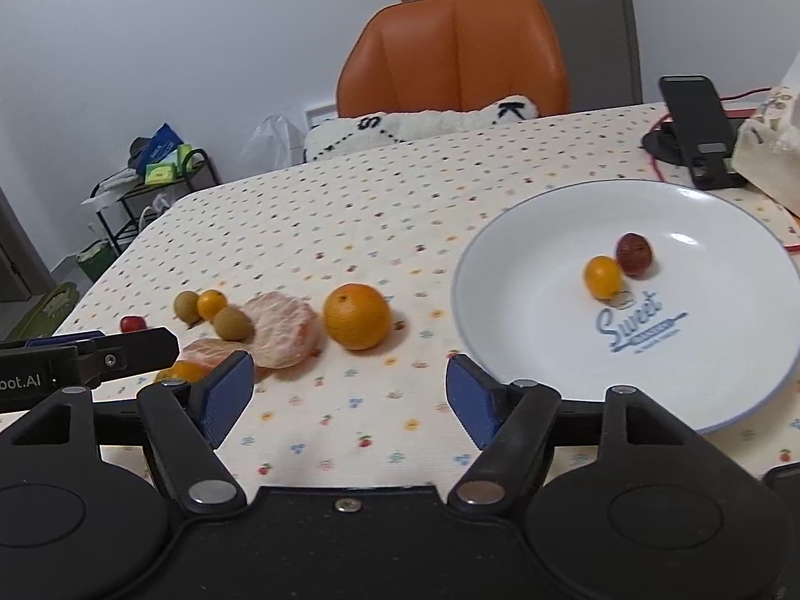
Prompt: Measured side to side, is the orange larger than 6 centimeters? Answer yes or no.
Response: no

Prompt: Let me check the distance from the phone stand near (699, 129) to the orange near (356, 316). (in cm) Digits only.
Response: 34.0

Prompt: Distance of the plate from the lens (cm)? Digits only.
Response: 23.7

